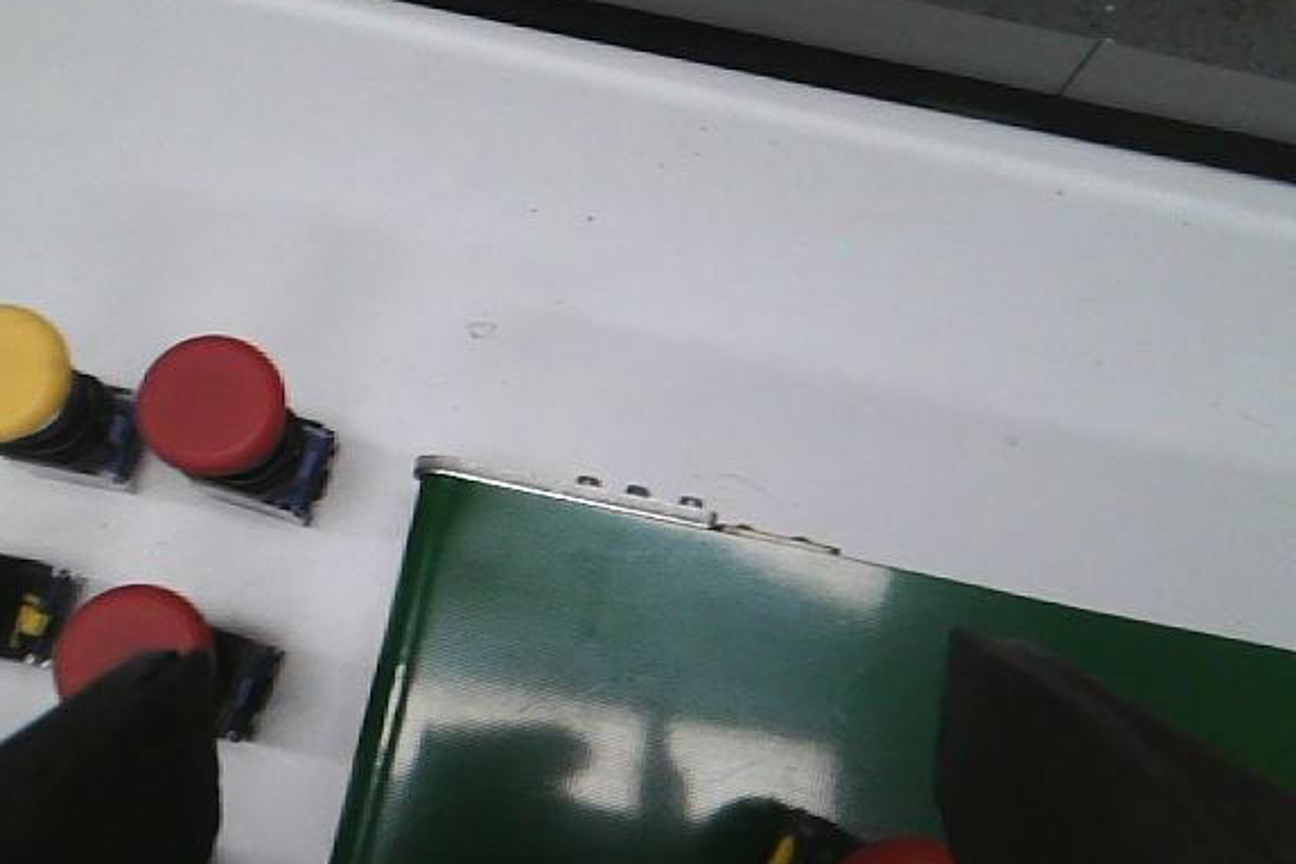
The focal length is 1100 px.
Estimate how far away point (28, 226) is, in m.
0.38
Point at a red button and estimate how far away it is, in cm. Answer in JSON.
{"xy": [208, 400], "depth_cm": 28.5}
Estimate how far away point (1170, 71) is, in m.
0.36
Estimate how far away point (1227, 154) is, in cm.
39.3
